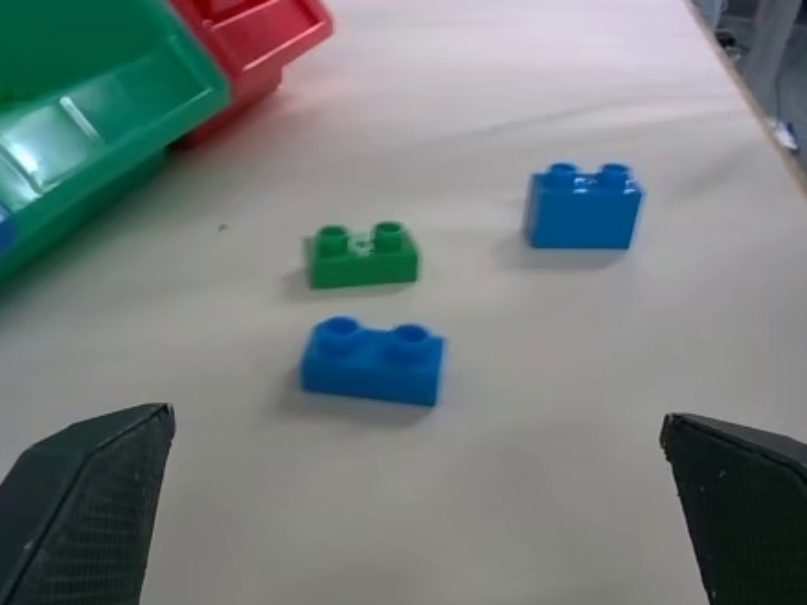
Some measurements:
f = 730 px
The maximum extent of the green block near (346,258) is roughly 3.2 cm.
